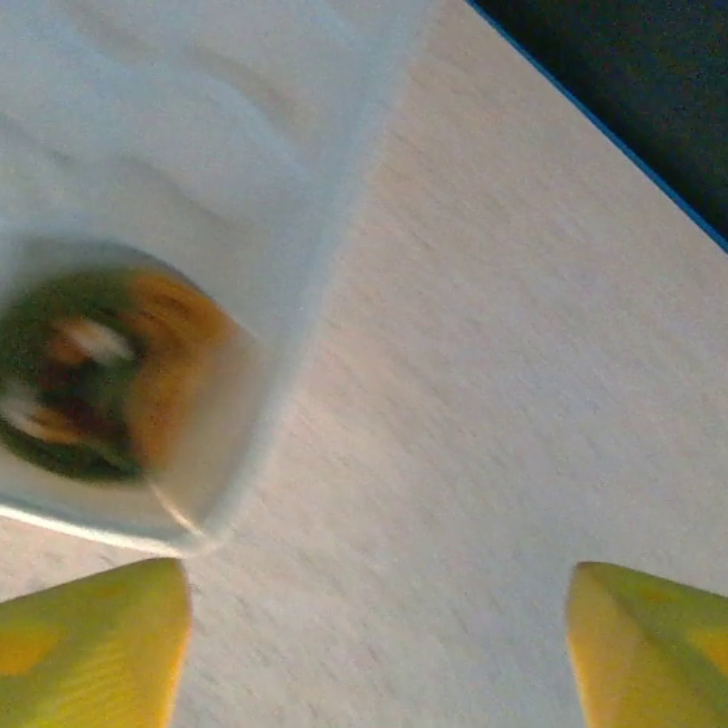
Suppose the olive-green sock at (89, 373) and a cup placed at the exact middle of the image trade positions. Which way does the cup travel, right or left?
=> Left.
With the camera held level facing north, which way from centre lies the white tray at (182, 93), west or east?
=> West.
